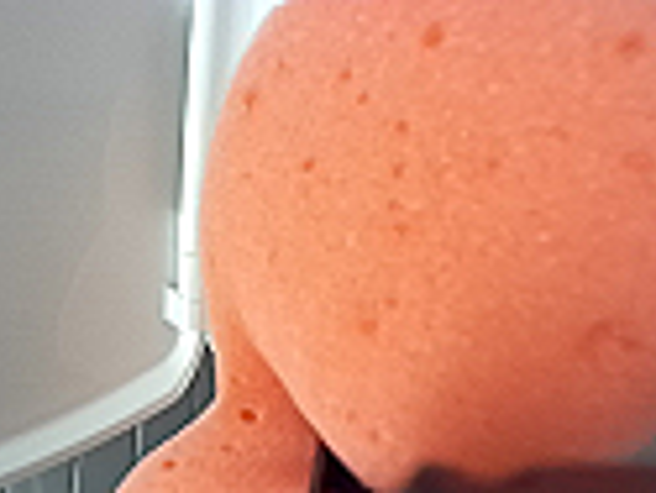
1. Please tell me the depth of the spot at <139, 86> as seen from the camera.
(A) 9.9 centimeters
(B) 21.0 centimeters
B
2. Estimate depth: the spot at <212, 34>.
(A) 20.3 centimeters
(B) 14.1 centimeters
A
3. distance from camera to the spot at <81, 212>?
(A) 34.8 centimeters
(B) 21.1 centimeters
B
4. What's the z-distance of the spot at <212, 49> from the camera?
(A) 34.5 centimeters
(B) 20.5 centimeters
B
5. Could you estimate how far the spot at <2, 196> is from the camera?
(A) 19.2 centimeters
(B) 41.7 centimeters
A
